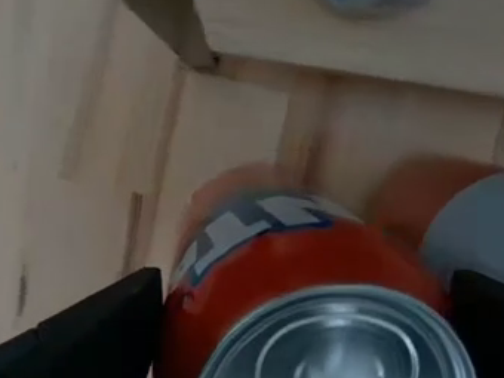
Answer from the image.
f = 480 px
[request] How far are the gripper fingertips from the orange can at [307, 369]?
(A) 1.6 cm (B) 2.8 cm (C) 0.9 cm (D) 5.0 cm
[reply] B
